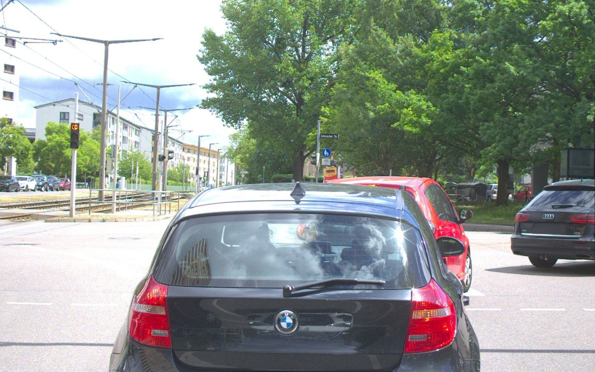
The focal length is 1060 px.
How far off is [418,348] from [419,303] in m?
0.19

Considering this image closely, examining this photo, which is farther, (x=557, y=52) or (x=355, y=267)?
(x=557, y=52)

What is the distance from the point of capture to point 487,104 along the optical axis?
137ft

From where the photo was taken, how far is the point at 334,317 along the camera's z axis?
430 cm

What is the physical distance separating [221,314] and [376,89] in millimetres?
51152

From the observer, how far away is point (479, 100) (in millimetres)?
42563

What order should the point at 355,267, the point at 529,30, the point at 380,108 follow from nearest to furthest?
the point at 355,267 → the point at 529,30 → the point at 380,108

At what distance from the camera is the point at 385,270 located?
4.85 metres

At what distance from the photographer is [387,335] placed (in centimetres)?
447

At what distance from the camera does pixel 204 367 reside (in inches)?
171

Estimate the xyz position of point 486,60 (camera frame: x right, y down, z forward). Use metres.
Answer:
(7.97, -5.05, 44.39)

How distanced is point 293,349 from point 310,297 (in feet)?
0.74

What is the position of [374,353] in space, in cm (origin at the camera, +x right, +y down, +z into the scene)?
(32, 70, 435)

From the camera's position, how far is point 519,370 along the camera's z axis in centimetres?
816

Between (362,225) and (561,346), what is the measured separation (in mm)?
5266

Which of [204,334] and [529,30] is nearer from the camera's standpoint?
[204,334]

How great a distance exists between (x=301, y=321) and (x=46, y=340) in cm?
548

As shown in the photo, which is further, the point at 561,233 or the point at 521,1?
the point at 521,1

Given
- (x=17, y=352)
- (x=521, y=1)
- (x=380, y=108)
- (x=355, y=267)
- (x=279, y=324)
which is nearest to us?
(x=279, y=324)

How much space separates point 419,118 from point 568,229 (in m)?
28.3

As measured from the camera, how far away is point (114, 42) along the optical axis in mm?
63035

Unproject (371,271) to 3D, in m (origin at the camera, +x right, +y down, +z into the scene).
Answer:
(0.35, 0.41, 4.93)

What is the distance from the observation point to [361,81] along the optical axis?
53118 millimetres
